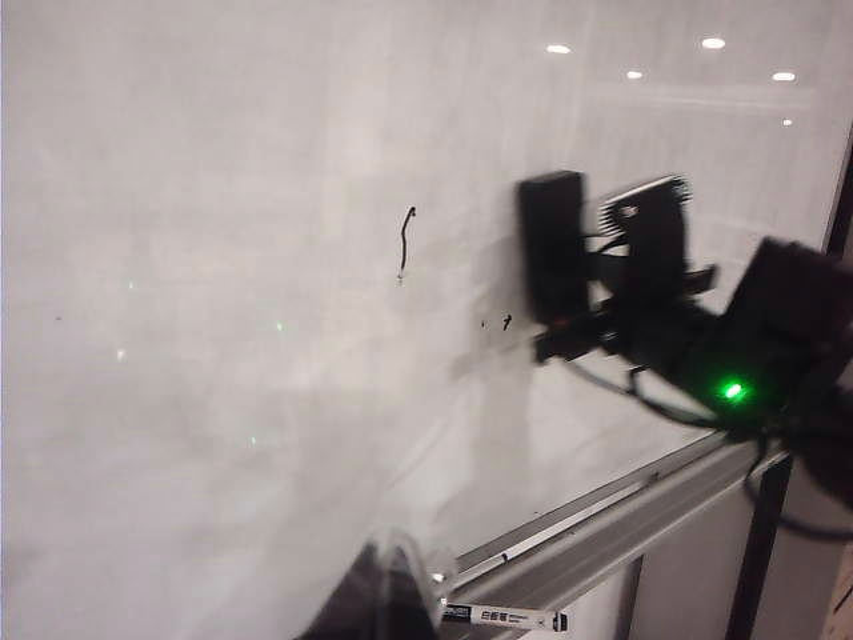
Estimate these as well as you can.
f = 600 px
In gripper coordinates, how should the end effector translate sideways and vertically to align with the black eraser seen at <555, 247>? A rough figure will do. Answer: The sideways and vertical offset from the gripper's axis to the black eraser seen at <555, 247> is 10 cm to the right and 10 cm down.
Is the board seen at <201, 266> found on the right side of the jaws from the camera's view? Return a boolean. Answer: False
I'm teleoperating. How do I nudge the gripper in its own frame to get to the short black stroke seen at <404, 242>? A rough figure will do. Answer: You'd move 2 cm to the left, 8 cm down and 34 cm forward.
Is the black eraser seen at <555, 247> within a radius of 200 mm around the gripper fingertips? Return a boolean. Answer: False
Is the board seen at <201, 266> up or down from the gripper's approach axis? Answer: For pointing at the board seen at <201, 266>, the required vertical shift in the gripper's frame is down.
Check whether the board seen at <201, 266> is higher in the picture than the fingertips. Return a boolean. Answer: True.
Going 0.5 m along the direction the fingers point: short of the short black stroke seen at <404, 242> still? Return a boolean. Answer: False
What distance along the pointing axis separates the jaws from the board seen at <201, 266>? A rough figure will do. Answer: Estimated 24 cm.
